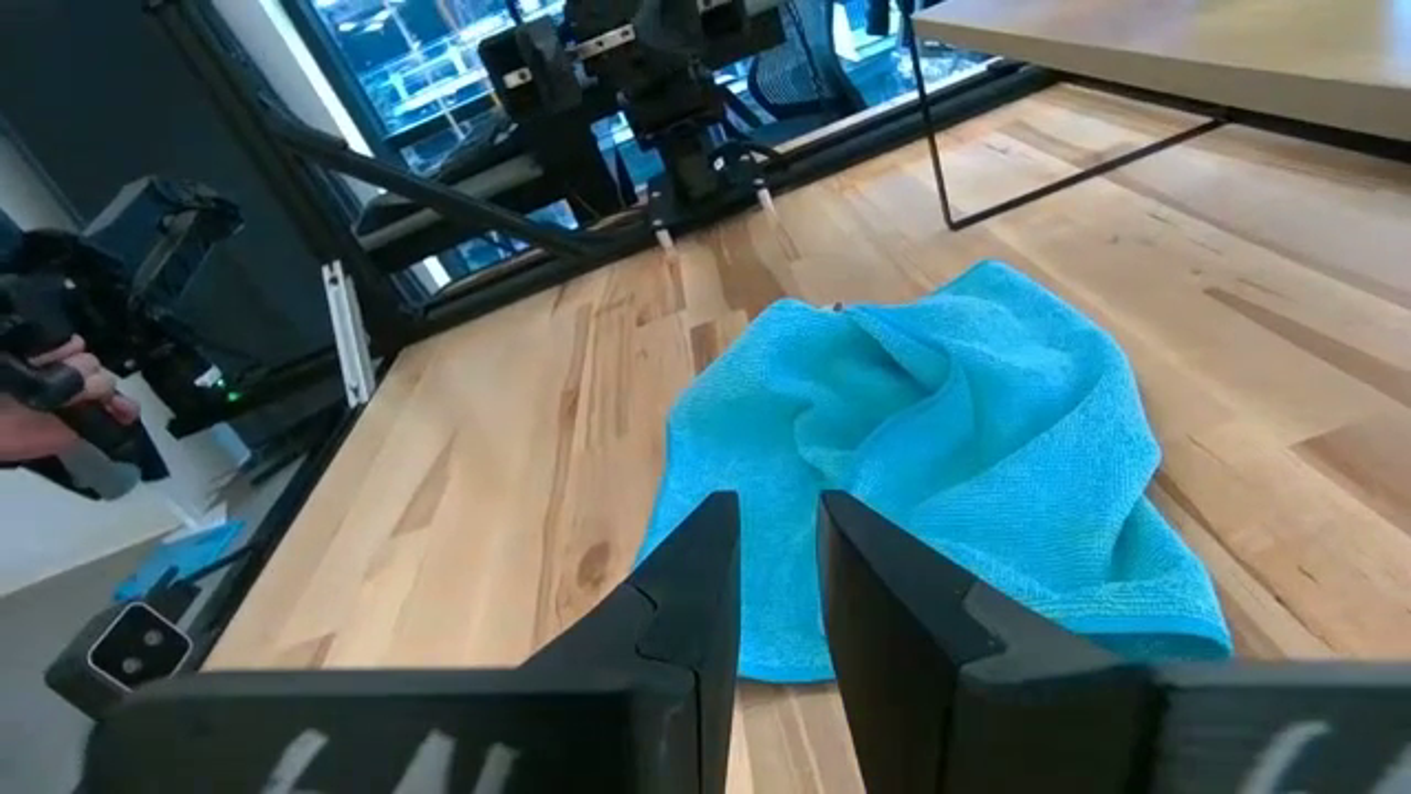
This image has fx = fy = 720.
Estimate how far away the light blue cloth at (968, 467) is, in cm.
32.4
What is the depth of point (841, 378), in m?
0.337
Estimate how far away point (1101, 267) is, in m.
0.404
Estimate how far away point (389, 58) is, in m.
3.221
